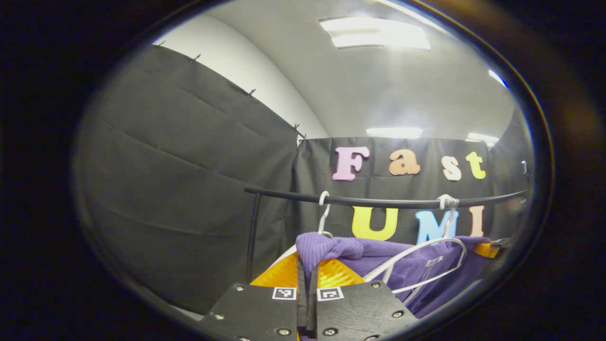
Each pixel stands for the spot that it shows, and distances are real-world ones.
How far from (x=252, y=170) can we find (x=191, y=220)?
0.537m

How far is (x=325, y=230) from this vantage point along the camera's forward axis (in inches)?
36.09

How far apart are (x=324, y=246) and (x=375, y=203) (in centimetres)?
21.5

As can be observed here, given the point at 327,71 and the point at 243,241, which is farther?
the point at 327,71

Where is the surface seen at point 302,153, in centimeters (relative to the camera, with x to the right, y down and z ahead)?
(0.4, -20.8, 132.5)

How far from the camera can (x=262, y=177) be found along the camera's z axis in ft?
3.328

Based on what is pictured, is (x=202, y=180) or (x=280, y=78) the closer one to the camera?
(x=202, y=180)

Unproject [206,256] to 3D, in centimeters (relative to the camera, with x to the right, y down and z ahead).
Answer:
(-51.9, 50.9, 57.4)

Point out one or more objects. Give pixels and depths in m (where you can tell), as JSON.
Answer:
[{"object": "purple garment", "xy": [379, 255], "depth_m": 0.136}, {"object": "hanger wire", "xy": [406, 253]}]

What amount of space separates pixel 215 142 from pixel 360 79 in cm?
200.7

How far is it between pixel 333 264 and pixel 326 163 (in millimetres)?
1119

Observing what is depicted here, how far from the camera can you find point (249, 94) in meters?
1.006

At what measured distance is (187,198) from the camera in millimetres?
573

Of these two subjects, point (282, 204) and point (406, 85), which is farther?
point (406, 85)

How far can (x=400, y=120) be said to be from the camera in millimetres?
2139

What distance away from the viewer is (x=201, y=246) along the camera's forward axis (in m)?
0.570

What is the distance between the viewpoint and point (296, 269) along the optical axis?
9.5cm

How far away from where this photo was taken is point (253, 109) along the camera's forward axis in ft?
3.442
